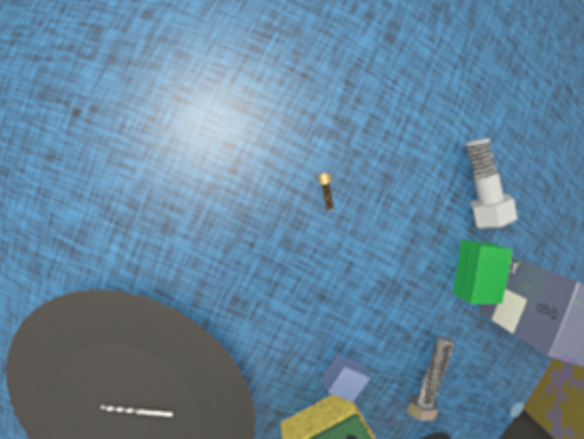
What's the z-distance of the bolt @ column 326, row 189 from the camera? Round it. Reply in plain English. It's about 23 centimetres away.
farther from camera: pixel column 449, row 421 or pixel column 279, row 124? Reply in plain English. Pixel column 449, row 421 is deeper.
Tell me if the block @ column 345, row 377 is beyond 30 centimetres from the camera. No
Pixel column 424, row 193 and the block @ column 345, row 377: distance? Round it. Reply in plain English. 14 centimetres
Depth estimate for the plate @ column 134, row 372, please. Round it. Reply in plain English. Its depth is about 22 centimetres.
I need to know if pixel column 279, row 216 is closer than 40 centimetres to the camera. Yes
The plate @ column 134, row 372 from the bolt @ column 326, row 189, distance? Round it. Reply in plain English. I'd say 19 centimetres.
